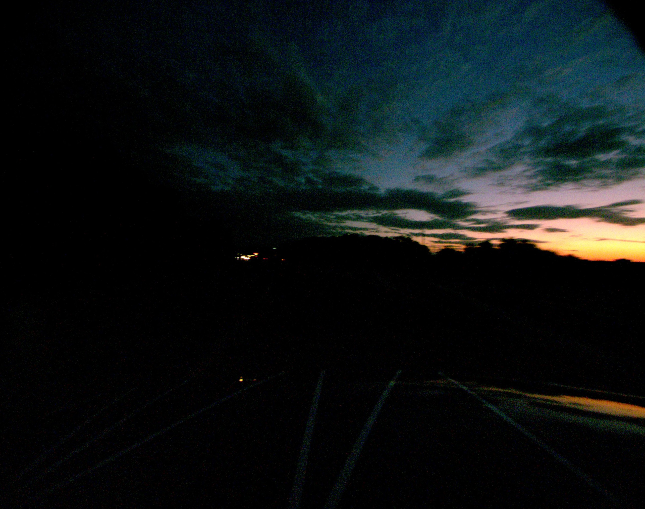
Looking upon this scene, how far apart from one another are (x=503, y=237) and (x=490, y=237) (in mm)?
4691

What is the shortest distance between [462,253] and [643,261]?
57.9m

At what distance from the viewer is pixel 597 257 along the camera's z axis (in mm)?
75143

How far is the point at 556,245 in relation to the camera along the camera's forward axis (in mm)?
64797

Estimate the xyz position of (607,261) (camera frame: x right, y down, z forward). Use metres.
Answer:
(91.86, 1.51, 73.28)

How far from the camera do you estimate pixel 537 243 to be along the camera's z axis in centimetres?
6419

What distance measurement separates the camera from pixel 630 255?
7060 centimetres

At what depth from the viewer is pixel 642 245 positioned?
69.2 m

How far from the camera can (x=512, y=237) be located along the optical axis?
194ft

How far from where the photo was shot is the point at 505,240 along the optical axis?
6073 centimetres

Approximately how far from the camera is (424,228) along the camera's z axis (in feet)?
185

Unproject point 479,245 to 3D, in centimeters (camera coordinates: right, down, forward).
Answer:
(4277, -309, 6201)

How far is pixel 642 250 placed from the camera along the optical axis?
226 ft

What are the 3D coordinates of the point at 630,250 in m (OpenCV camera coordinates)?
(96.37, -2.05, 71.09)
